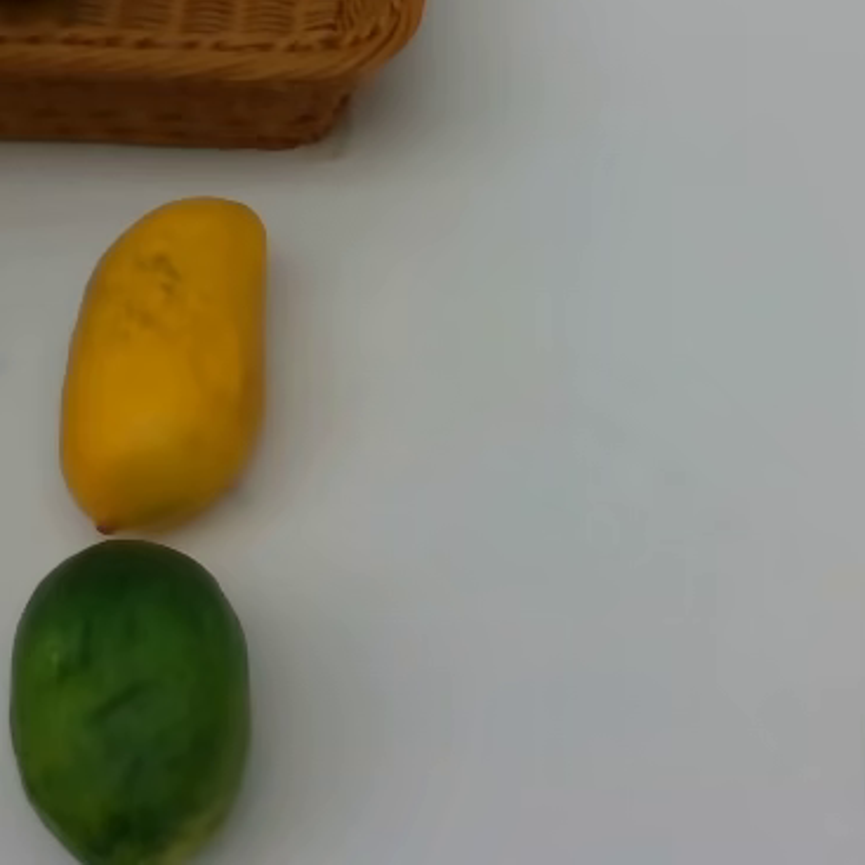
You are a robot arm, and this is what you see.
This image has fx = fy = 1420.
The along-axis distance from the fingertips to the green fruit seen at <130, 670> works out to 17.2 centimetres.
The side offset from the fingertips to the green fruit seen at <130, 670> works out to 5.8 centimetres to the left.
